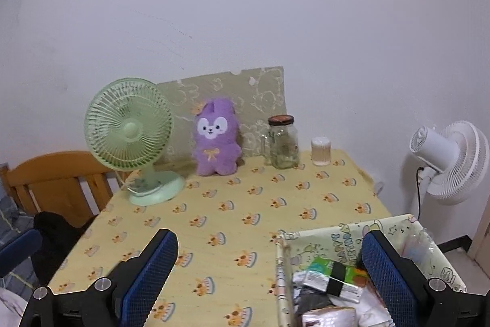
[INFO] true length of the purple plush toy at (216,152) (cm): 22.0
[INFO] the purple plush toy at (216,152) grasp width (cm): 11.8
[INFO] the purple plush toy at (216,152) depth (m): 0.673
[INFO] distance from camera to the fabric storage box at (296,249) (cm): 30.5
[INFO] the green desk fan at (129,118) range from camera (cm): 45.8
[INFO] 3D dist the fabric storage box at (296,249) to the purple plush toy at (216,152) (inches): 17.1
